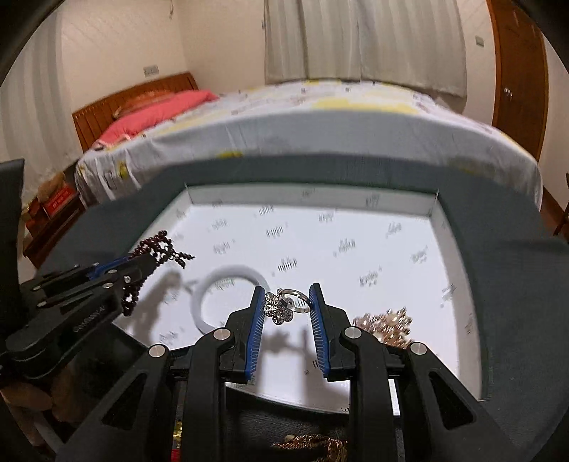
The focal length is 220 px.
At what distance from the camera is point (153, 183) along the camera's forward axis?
0.427m

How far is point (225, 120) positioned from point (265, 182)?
36.2cm

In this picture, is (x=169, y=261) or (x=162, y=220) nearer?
(x=169, y=261)

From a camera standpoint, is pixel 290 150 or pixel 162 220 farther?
pixel 290 150

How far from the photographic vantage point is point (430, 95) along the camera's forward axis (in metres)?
1.149

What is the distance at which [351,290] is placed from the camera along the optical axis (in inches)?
6.53

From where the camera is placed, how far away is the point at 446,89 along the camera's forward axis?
103.5cm

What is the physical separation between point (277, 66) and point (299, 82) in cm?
23.5

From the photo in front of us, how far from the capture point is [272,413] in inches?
4.13

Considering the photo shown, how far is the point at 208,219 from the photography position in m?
0.263

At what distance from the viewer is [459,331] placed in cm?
11.4

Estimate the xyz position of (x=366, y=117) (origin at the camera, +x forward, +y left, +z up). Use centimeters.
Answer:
(36.6, -15.7, 24.0)

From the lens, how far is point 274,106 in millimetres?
527

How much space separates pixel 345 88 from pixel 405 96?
12.82 inches

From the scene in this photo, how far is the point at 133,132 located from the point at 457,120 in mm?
1317

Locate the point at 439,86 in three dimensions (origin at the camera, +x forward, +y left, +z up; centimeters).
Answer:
(104.5, -115.7, 115.8)

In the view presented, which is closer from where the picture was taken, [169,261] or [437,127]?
[169,261]

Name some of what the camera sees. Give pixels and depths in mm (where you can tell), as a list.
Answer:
- silver flower ring (283,308)
- tray (320,194): 238 mm
